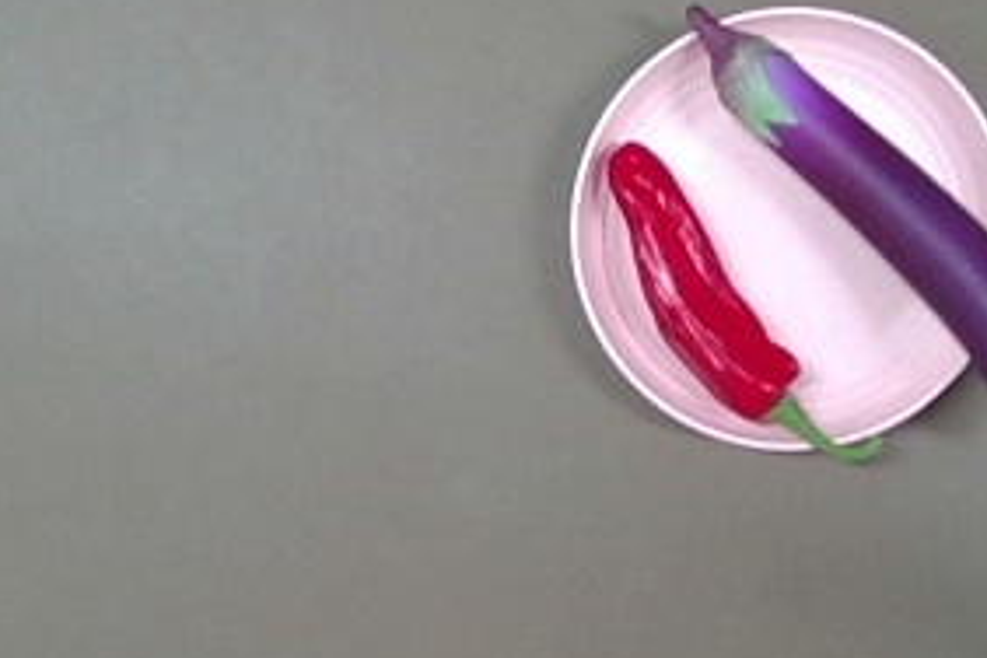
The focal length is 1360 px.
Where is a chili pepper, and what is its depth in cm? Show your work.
Pixel: (701, 281)
Edges: (607, 179), (818, 449)
Apparent span = √((818 - 607)² + (449 - 179)²) = 343 px
True span ≈ 15.7 cm
Distance = focal length · true span / apparent span = 1360 · 15.7 / 343 = 62.3 cm
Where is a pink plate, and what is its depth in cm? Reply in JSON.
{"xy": [635, 313], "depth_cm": 63.2}
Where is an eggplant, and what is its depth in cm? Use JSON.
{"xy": [911, 232], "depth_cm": 59.6}
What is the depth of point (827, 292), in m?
0.634
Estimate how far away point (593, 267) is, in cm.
62.4
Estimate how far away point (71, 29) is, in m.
0.645
